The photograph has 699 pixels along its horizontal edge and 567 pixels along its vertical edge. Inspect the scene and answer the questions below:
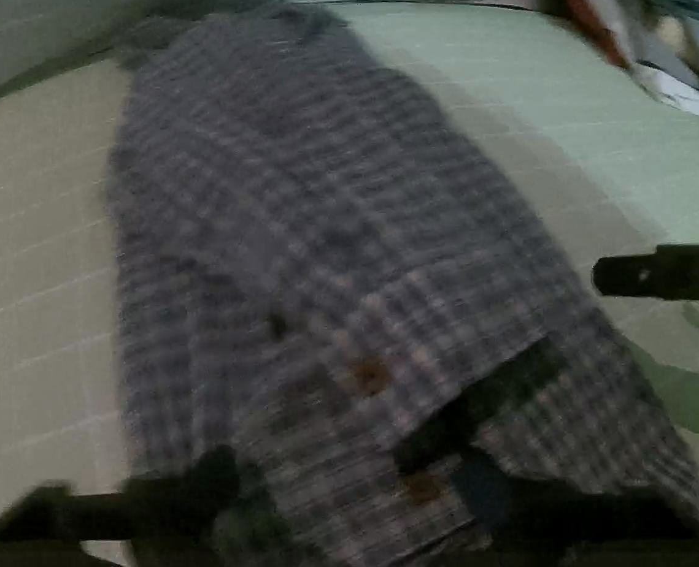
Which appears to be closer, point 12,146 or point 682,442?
point 682,442

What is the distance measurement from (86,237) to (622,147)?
45.3 cm

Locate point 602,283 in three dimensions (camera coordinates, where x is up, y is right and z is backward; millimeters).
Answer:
(3, 123, -201)

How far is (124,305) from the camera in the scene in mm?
214

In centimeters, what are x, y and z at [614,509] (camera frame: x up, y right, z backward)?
(-4.4, 5.4, -7.3)

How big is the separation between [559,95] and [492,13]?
291mm

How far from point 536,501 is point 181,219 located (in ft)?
0.687

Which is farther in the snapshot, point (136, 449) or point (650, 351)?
point (650, 351)

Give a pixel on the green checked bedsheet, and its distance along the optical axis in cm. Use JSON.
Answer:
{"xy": [562, 103], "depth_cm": 41.6}

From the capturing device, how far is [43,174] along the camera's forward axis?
0.295m

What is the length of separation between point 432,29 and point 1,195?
501 millimetres

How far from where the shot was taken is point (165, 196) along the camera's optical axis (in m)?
0.239

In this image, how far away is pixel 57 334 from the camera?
8.14 inches

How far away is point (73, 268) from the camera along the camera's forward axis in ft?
0.775

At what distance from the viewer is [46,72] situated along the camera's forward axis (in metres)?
0.431

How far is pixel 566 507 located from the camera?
0.075 metres

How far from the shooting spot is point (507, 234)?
0.842 feet

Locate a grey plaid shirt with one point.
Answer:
[298, 244]

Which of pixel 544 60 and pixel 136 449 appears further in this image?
pixel 544 60
